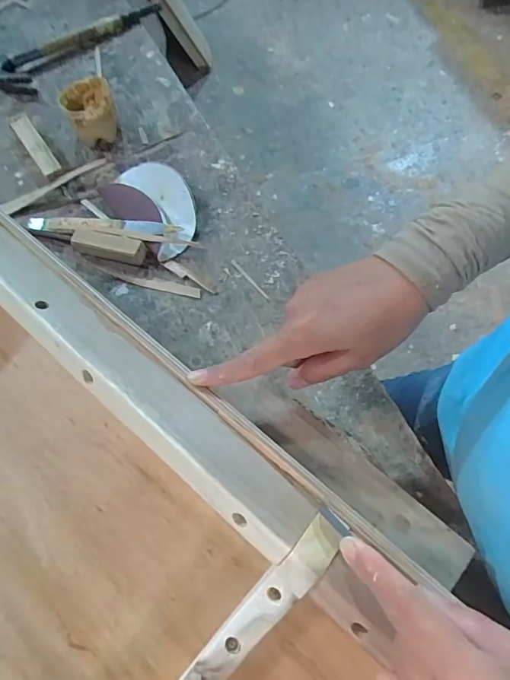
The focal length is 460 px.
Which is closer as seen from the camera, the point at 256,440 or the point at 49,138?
the point at 256,440

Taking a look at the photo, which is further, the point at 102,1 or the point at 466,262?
the point at 102,1

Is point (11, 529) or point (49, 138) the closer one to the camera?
point (11, 529)

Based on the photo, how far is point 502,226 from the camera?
0.909ft

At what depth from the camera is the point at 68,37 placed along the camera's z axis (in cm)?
58.9

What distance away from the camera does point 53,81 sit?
59.1 cm

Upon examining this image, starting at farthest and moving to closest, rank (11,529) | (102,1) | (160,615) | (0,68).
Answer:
(102,1) > (0,68) > (11,529) > (160,615)

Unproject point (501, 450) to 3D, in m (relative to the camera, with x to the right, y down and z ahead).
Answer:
(0.159, 0.071, 0.297)

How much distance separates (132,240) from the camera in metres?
0.460

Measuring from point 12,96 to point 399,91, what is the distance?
162.7cm

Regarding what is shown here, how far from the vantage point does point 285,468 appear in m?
0.285

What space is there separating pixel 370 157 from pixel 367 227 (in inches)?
11.88

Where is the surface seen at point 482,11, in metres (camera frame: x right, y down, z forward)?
(0.980, -1.416, 1.987)

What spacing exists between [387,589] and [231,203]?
0.397 m

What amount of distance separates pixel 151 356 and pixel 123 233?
7.79 inches

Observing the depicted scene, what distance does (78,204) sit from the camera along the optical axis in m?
0.503

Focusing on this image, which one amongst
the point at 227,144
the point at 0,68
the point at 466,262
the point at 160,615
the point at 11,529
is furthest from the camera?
the point at 227,144

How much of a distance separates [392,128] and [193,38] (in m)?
0.896

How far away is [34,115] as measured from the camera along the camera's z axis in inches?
21.92

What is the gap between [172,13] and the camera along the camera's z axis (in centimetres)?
168.1

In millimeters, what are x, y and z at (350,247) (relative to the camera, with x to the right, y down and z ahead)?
(307, -298, 1482)

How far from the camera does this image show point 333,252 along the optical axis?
1.465 metres
